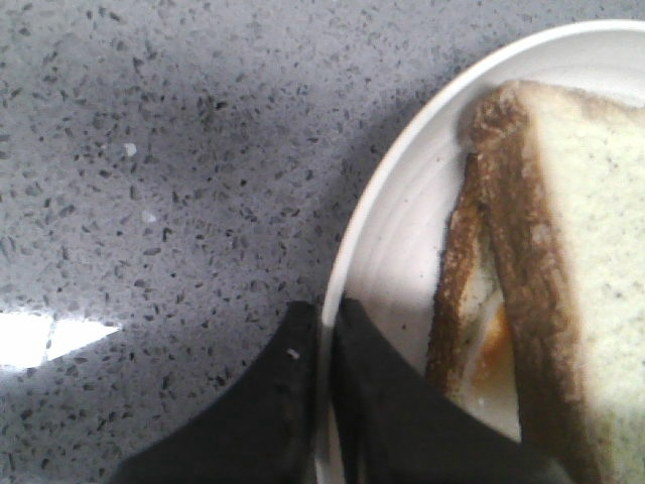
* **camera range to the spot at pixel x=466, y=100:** 13 cm
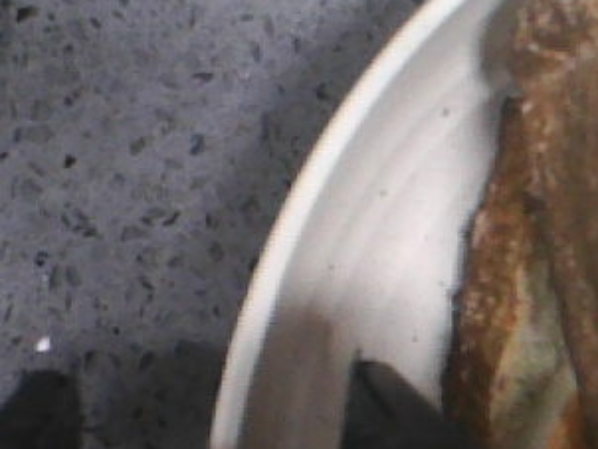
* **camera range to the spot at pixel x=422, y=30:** 12 cm
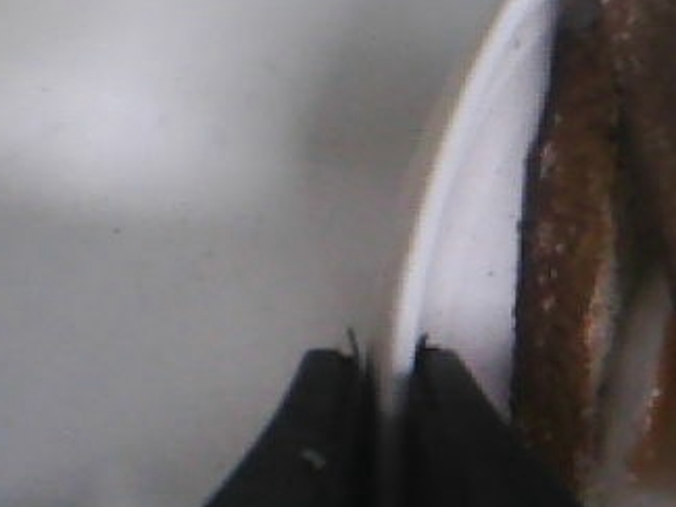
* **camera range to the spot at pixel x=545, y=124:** 15 cm
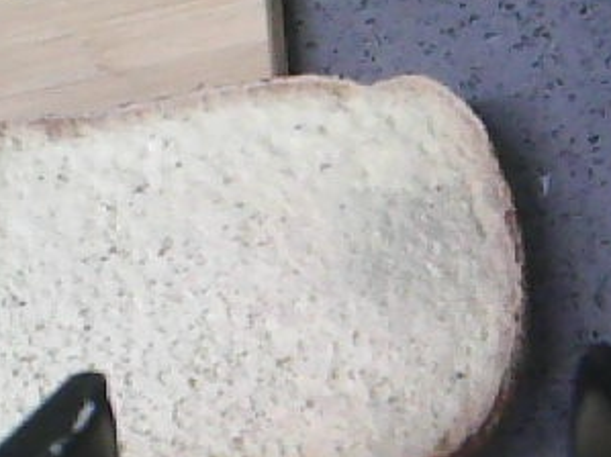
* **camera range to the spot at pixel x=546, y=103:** 27 cm
